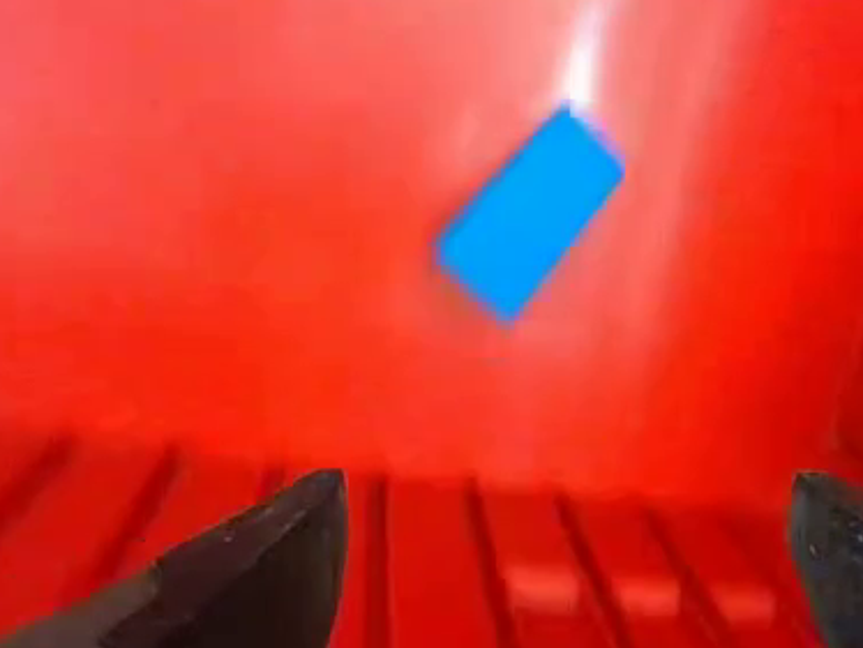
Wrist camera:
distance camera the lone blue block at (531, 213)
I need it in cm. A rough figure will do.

approx. 23 centimetres

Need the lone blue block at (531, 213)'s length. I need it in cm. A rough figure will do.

approx. 6 centimetres

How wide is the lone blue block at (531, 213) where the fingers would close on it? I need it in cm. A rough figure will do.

approx. 3 centimetres

